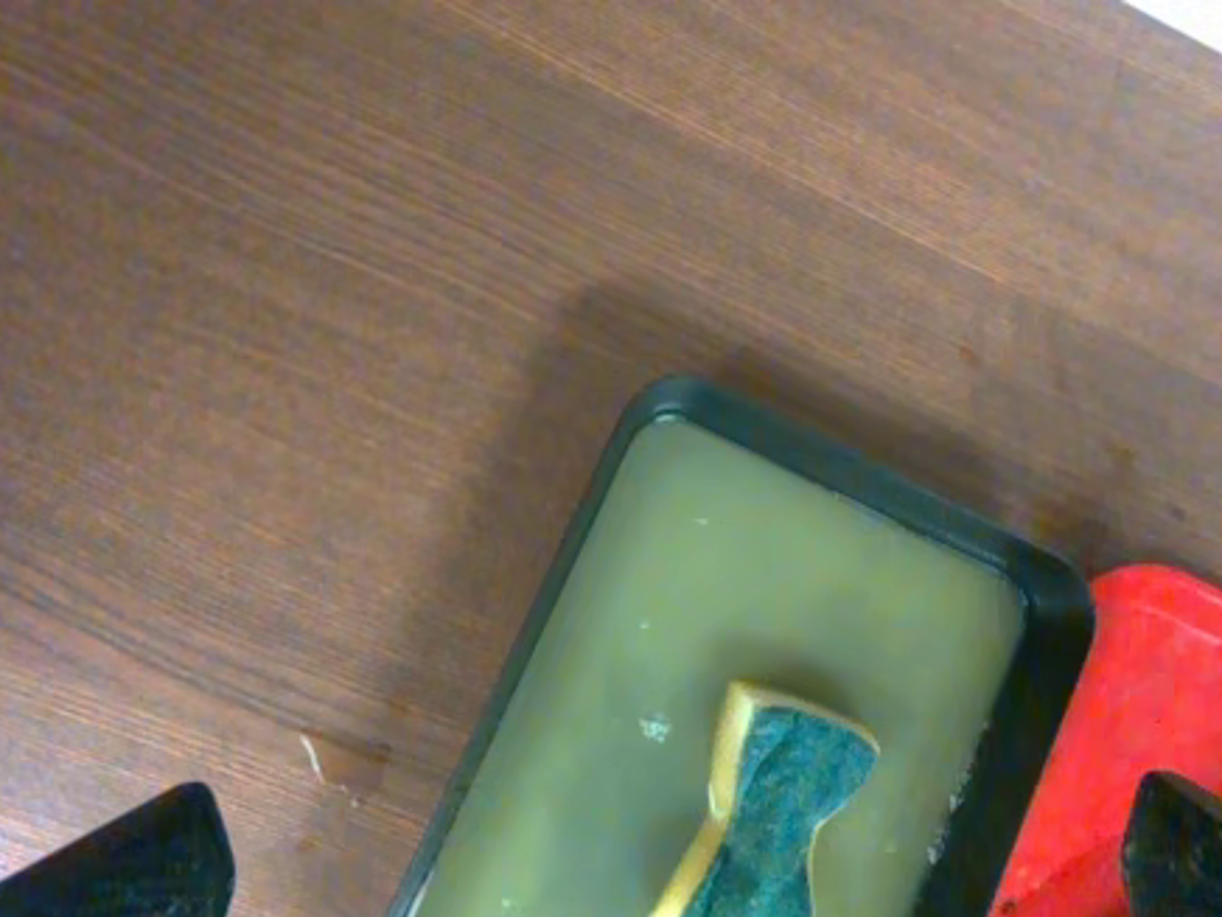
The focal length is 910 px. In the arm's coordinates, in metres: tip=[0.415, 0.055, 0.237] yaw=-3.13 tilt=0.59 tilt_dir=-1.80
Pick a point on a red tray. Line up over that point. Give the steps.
Red tray: pixel (1220, 699)
Going straight down, the gripper lands at: (575, 673)
Gap right in the picture ≈ 0.269 m
Gap up in the picture ≈ -0.012 m
Picture right, in the arm's axes = (cos(yaw), sin(yaw)) = (cos(-3.13), sin(-3.13)) = (-1.000, -0.012)
Picture up, in the arm's axes = (-sin(yaw), cos(yaw)) = (0.012, -1.000)
Move = gap right × picture right + gap up × picture up = 0.269 × (-1.000, -0.012) + (-0.012) × (0.012, -1.000) = (-0.269, 0.009) m
Goal = tip + move = (0.415, 0.055) + (-0.269, 0.009) = (0.146, 0.064) m
Length of the move = √((-0.269)² + 0.009²) = 0.269 m
Already lined up (within 0.02 m)? 0.269 ≥ 0.02, so no
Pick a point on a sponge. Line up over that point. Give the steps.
Sponge: pixel (797, 755)
Going straight down, the gripper lands at: (575, 673)
Gap right in the picture ≈ 0.077 m
Gap up in the picture ≈ -0.027 m
Picture right, in the arm's axes = (cos(yaw), sin(yaw)) = (cos(-3.13), sin(-3.13)) = (-1.000, -0.012)
Picture up, in the arm's axes = (-sin(yaw), cos(yaw)) = (0.012, -1.000)
Move = gap right × picture right + gap up × picture up = 0.077 × (-1.000, -0.012) + (-0.027) × (0.012, -1.000) = (-0.077, 0.026) m
Goal = tip + move = (0.415, 0.055) + (-0.077, 0.026) = (0.338, 0.081) m
Length of the move = √((-0.077)² + 0.026²) = 0.081 m
Already lined up (within 0.02 m)? 0.081 ≥ 0.02, so no
